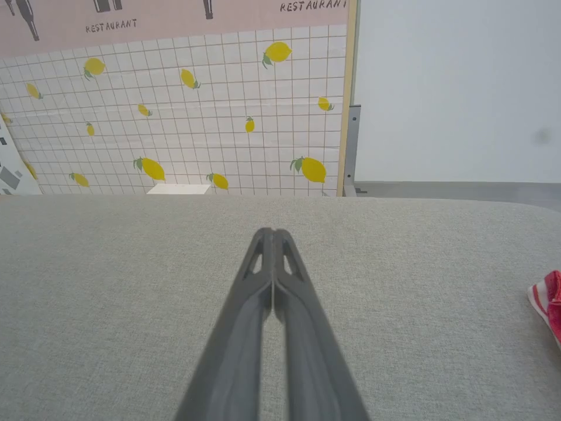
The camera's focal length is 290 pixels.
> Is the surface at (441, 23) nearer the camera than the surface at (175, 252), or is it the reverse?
surface at (175, 252)
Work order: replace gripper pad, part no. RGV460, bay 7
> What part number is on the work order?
The part number is RGV460.
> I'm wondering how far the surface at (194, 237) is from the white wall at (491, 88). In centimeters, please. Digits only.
108
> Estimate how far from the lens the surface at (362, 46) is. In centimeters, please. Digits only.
94
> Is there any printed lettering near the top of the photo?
Yes, the word RESTAURANT is printed along the top.
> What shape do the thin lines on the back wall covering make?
A grid of small squares
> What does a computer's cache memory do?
It keeps frequently used data close to the processor so it can be fetched faster.
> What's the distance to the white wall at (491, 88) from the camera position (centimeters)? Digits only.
96
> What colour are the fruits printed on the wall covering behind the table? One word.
Yellow
